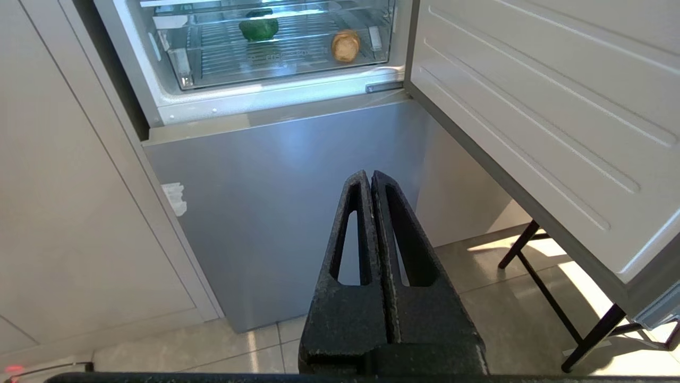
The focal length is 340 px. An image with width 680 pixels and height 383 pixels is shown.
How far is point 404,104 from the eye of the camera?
0.769 m

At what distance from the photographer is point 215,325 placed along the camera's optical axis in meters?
1.194

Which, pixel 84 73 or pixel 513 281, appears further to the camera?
pixel 513 281

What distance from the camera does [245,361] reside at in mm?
1111

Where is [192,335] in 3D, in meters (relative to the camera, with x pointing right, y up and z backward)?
(-0.494, -0.487, -1.175)

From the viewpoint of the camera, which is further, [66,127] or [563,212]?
[66,127]

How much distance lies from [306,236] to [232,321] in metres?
0.420

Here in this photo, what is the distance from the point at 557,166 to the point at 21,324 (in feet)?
4.440

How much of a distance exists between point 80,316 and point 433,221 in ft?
3.713

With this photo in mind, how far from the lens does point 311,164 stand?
795 mm

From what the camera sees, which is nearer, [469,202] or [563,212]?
[563,212]

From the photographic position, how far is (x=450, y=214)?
46.93 inches

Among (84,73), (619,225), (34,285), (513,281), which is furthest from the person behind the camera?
(513,281)

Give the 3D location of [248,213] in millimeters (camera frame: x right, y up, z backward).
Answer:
(-215, -52, -833)

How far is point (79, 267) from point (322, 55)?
2.695 feet

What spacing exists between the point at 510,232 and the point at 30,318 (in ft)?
5.453

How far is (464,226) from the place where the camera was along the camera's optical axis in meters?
1.265

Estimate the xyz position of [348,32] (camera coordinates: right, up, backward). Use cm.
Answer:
(2.3, 33.7, -73.2)

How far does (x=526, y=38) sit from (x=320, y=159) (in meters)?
0.476

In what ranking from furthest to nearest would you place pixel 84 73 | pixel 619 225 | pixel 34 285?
1. pixel 34 285
2. pixel 84 73
3. pixel 619 225

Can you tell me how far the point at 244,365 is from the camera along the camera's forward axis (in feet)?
3.601

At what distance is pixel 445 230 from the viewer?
4.079 ft

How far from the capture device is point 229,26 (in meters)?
0.655
